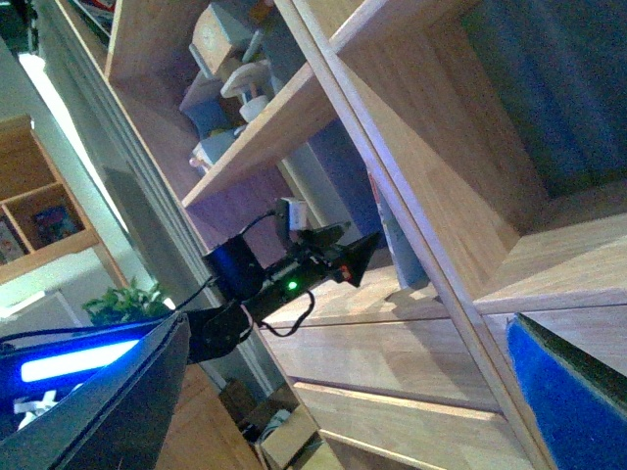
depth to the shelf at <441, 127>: 50.0 centimetres
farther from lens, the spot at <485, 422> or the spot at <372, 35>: the spot at <485, 422>
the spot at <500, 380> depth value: 48.9 centimetres
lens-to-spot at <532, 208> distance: 59.6 centimetres
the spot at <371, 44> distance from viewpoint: 45.6 centimetres
